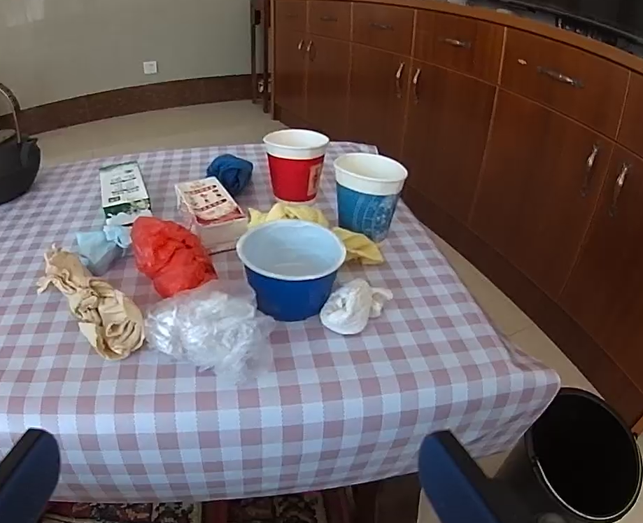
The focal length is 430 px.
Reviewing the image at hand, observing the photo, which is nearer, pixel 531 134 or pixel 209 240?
pixel 209 240

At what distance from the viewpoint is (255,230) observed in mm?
359

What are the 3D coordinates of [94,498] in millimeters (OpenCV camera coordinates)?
(-183, 197, 279)

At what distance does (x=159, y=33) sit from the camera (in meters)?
2.271

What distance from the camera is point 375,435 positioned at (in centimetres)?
29.4

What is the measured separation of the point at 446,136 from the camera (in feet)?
4.185

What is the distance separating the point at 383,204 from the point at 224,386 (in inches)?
9.03

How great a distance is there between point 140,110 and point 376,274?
2601 mm

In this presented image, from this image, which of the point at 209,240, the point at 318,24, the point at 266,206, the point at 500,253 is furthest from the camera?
the point at 318,24

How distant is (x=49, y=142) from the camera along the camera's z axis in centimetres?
205.1

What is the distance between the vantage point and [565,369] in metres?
0.970

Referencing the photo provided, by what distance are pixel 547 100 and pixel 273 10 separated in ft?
5.519

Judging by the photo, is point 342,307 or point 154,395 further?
point 342,307

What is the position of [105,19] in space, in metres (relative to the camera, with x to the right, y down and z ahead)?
(-1.204, -1.523, 2.058)

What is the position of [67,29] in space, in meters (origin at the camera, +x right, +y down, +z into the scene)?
(-1.417, -1.470, 1.968)

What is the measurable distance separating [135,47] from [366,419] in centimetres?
270.4

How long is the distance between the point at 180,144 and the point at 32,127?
3.749 feet

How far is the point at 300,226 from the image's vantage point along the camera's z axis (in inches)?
14.63

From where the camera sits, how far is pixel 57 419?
24.0 cm

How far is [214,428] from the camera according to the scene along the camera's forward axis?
264 millimetres

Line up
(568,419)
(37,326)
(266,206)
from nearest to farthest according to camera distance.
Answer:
(37,326) < (266,206) < (568,419)

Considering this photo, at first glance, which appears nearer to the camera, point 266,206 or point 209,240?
point 209,240

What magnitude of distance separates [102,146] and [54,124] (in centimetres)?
65.8
